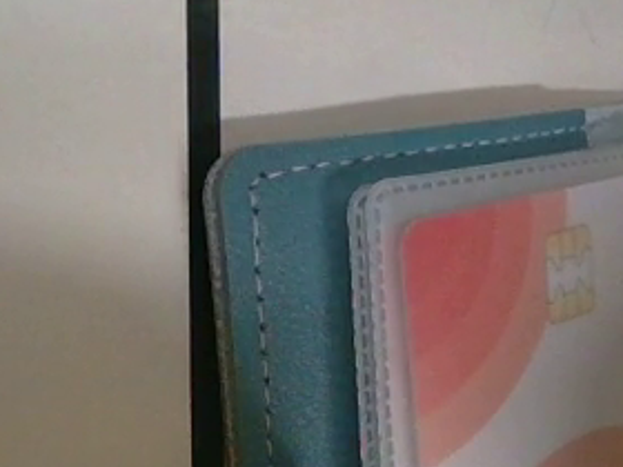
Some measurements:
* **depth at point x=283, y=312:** 9 cm
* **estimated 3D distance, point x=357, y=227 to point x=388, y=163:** 1 cm
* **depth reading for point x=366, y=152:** 10 cm
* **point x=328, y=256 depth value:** 9 cm
